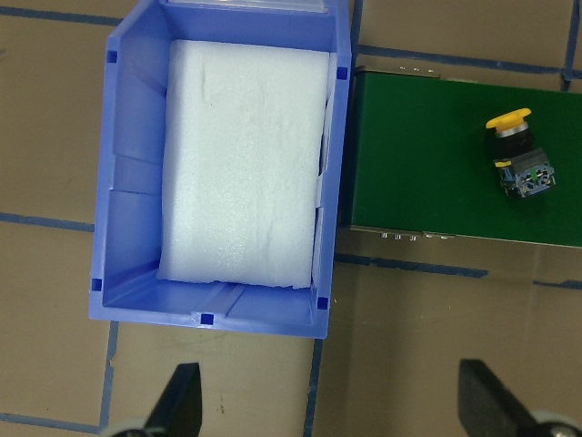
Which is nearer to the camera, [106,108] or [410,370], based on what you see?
[106,108]

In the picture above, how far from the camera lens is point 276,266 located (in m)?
0.456

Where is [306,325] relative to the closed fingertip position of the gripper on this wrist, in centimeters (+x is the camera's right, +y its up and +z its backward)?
(-0.2, -2.9, -18.8)

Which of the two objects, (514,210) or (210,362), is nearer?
(514,210)

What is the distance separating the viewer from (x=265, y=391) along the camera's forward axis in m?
0.495

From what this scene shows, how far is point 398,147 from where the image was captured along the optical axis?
412mm

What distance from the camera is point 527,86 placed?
47.9 centimetres

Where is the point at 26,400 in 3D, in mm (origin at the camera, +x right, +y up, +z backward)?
(-319, -215, -501)

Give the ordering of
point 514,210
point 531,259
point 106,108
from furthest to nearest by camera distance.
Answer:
point 531,259, point 514,210, point 106,108

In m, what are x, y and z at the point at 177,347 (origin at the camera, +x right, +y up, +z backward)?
(-0.136, -0.149, -0.495)

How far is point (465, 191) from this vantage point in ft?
1.355

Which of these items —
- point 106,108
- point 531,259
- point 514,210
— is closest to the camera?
point 106,108

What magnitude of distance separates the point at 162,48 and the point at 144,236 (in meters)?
0.194

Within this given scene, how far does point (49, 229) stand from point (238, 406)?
0.303 m

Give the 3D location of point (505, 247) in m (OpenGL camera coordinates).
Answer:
(0.244, -0.031, -0.485)

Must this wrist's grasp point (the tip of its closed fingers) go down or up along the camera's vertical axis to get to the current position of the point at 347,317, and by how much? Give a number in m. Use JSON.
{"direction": "down", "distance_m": 0.055}

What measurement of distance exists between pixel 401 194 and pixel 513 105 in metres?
0.139

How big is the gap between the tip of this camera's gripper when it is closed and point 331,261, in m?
0.191

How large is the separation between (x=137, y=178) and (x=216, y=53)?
0.164m

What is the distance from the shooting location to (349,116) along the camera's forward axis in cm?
44.1

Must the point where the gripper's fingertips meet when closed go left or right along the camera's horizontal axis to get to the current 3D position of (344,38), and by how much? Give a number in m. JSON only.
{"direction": "right", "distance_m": 0.031}

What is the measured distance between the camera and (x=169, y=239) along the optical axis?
1.500 feet

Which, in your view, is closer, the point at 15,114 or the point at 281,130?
the point at 281,130

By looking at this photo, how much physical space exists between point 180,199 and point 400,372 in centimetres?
32.0

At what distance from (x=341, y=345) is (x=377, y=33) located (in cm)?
36.1

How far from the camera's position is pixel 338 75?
1.129 feet

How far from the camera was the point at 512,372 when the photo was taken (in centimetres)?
49.0
